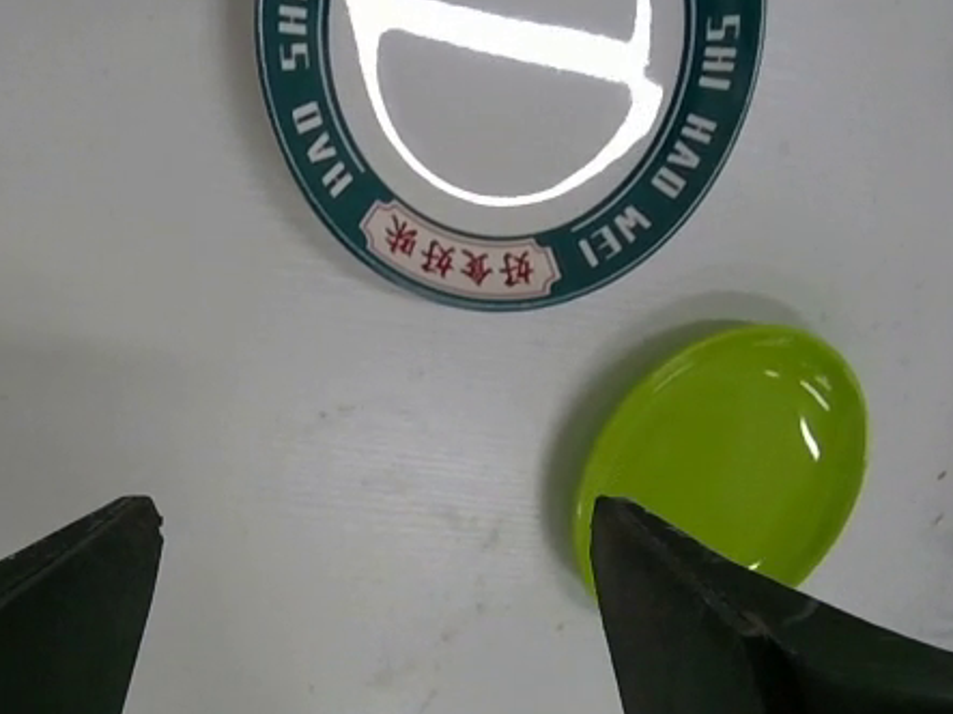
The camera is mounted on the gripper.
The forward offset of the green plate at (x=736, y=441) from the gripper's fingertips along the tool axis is 146 mm.
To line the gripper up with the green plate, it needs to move 155 mm right.
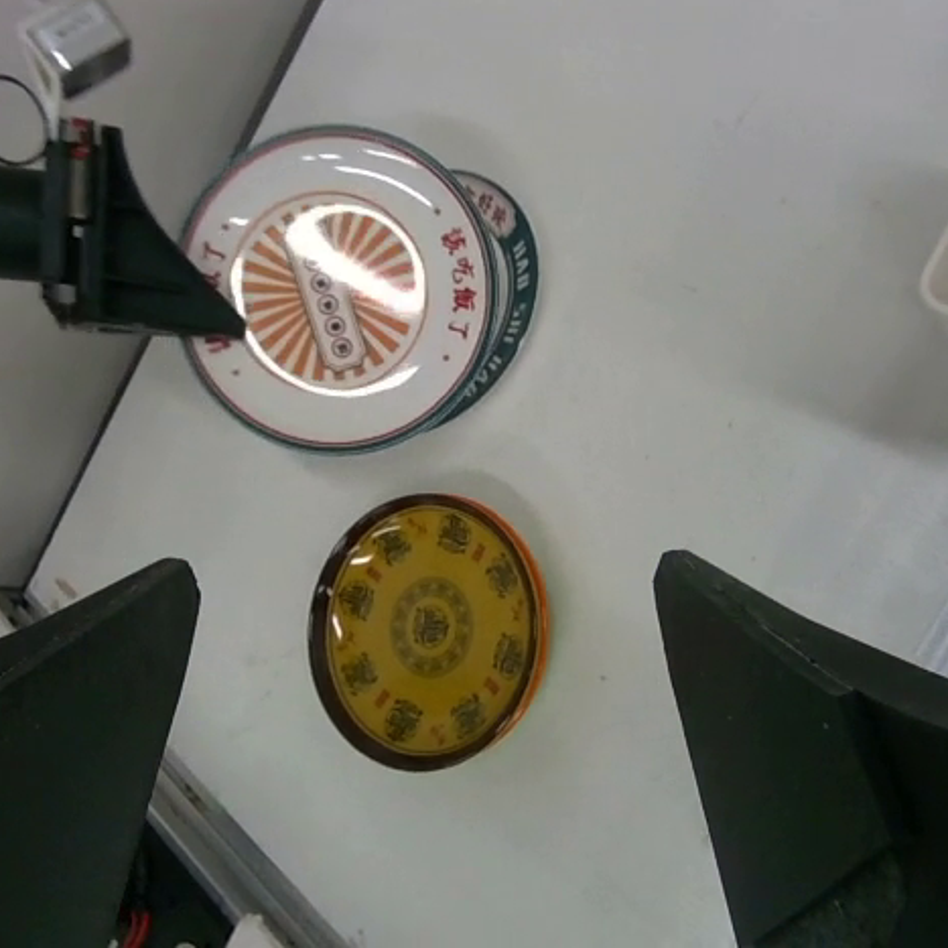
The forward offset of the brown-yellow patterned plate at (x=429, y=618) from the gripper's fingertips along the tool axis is 146 mm.
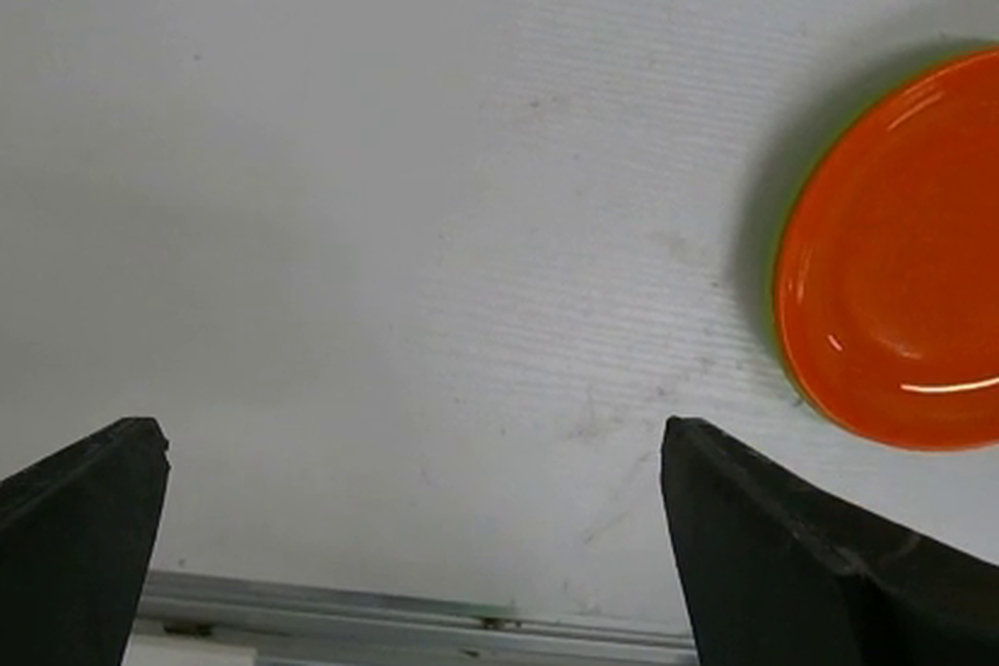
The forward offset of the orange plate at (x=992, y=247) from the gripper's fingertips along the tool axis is 156 mm.
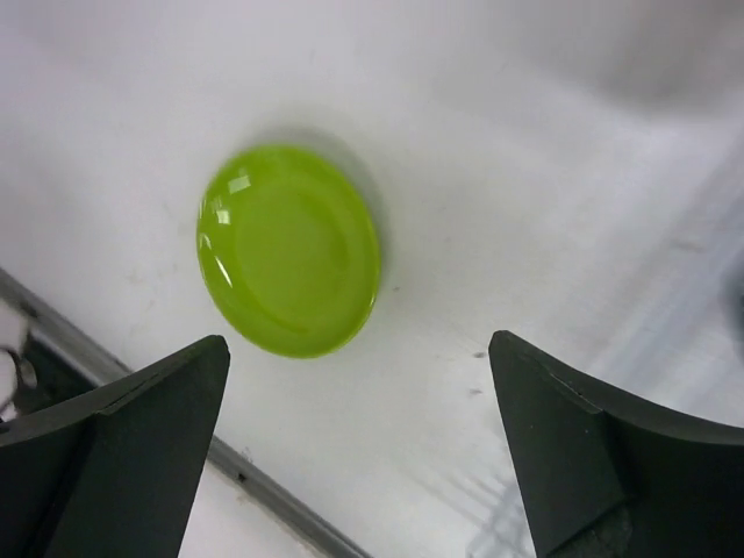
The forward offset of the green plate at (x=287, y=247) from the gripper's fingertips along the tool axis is 143 mm.
